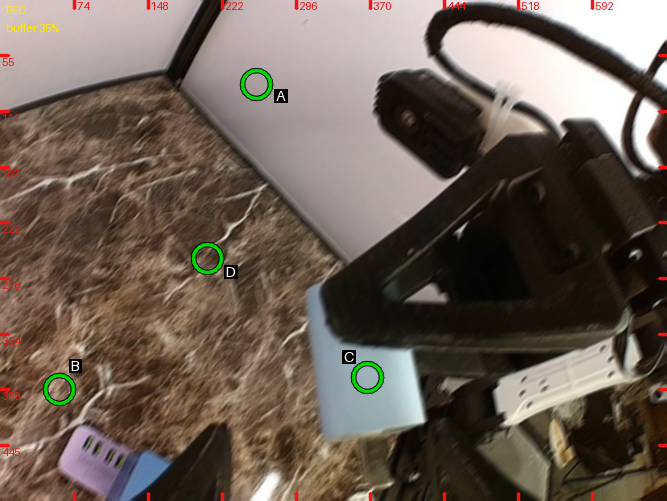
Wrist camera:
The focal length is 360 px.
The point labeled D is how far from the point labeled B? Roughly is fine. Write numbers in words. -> Two hundred forty-two millimetres.
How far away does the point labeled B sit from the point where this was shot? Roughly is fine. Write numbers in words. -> Two hundred fifty-one millimetres.
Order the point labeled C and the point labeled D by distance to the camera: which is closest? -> The point labeled C.
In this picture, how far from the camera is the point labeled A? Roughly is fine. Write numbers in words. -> Five hundred seventy-nine millimetres.
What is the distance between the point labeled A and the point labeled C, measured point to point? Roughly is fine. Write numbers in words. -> Six hundred eight millimetres.
